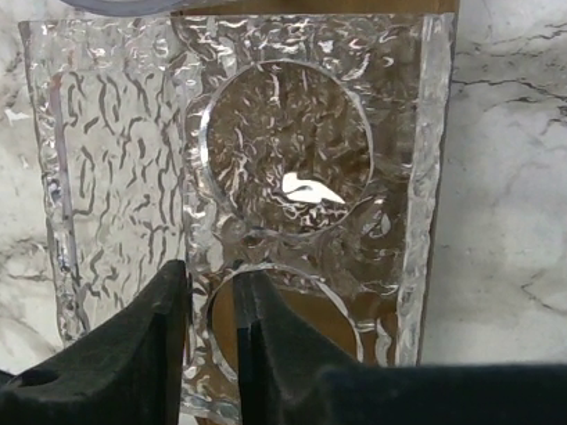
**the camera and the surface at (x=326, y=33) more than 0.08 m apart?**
Yes

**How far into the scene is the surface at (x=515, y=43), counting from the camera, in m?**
0.187 m

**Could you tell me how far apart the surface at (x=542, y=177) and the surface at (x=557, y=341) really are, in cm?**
6.3 cm

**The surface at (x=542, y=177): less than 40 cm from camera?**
Yes

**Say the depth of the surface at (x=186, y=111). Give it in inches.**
5.5 in

